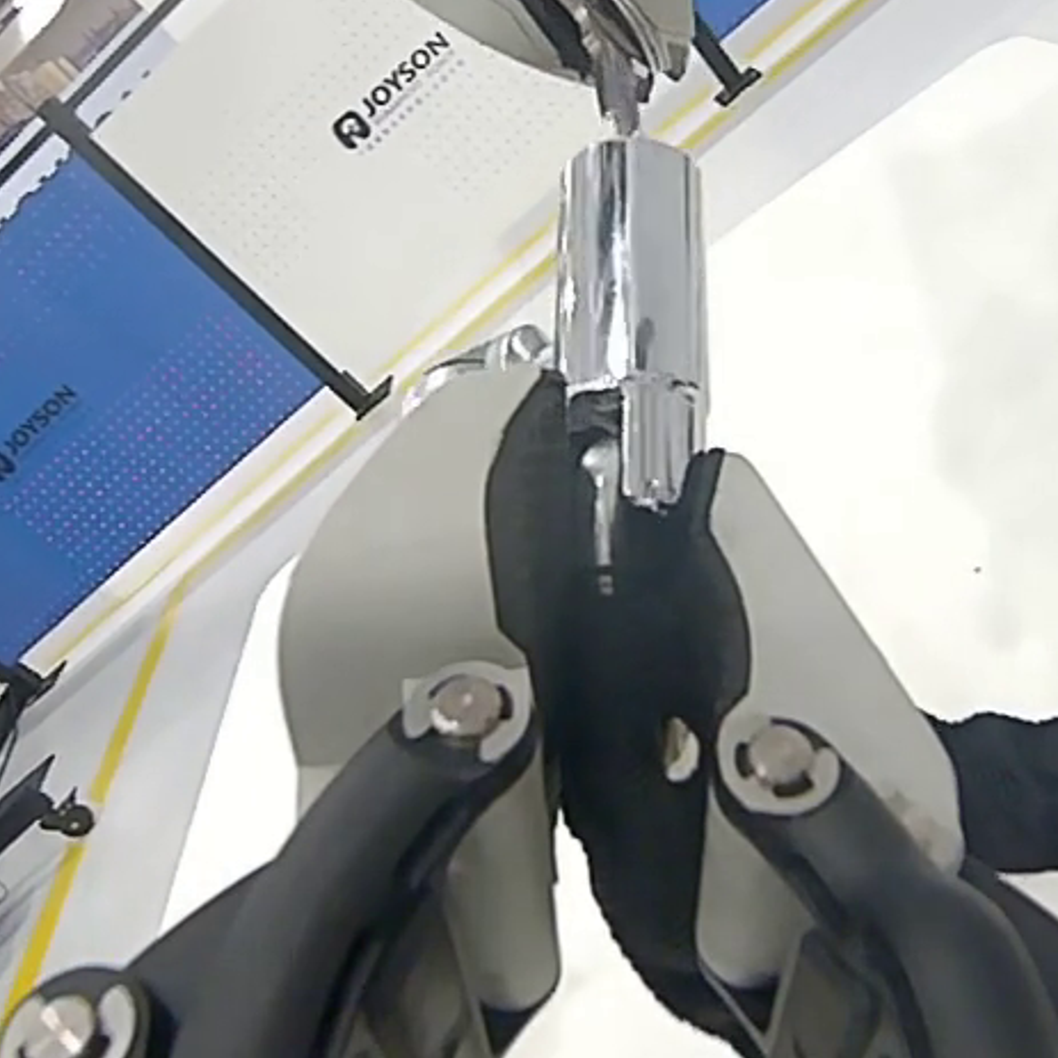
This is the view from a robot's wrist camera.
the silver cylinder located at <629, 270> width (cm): 1.7
